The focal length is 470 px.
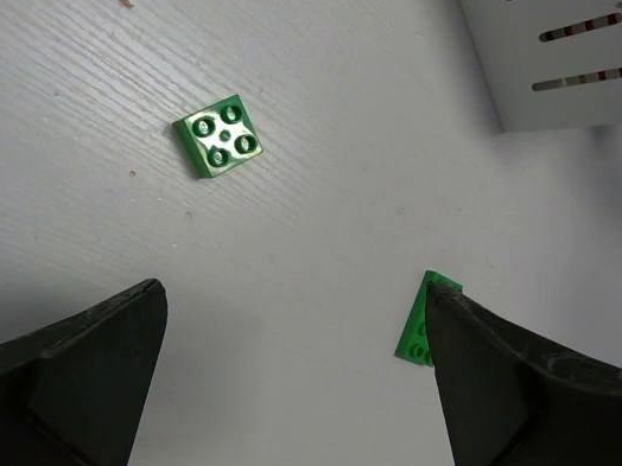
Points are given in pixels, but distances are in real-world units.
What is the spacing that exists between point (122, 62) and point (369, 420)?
0.27 meters

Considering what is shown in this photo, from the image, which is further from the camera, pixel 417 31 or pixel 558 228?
pixel 558 228

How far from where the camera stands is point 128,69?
22.3 cm

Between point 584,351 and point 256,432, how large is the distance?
346 millimetres

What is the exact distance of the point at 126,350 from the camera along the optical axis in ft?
0.39

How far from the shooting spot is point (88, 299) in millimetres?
224

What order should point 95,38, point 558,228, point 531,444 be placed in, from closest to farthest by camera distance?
point 531,444 → point 95,38 → point 558,228

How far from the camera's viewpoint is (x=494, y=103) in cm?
35.0

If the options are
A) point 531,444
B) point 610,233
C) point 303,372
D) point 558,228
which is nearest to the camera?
point 531,444

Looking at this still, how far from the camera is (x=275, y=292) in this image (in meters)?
0.28

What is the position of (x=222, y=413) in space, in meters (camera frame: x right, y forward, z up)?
(-0.051, 0.265, -0.104)

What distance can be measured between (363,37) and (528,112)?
0.13 meters

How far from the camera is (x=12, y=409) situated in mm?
74

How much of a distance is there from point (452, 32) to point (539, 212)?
169 mm

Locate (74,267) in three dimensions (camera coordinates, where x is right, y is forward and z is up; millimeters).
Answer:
(-112, 219, -16)

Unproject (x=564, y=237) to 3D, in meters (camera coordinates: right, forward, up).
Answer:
(0.226, 0.413, -0.004)

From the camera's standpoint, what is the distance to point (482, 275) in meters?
0.36

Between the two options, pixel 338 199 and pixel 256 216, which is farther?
pixel 338 199

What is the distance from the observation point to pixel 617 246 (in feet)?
1.51

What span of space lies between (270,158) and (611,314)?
40.8cm

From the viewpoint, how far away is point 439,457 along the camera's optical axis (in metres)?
0.36

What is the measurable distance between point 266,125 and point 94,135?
0.09 meters

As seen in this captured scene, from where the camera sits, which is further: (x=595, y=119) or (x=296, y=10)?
(x=595, y=119)
